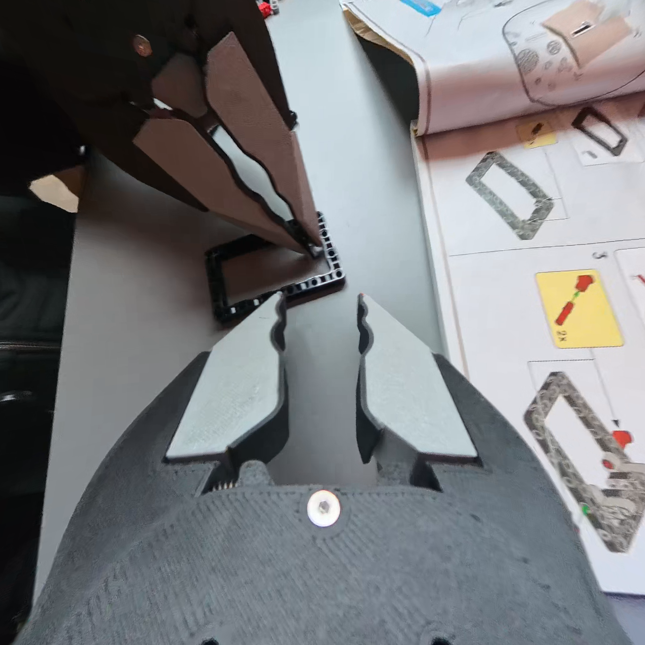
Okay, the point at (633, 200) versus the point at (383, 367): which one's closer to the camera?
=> point at (383, 367)
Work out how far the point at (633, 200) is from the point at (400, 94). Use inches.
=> 6.8
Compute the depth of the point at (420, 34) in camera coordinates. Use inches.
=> 7.4
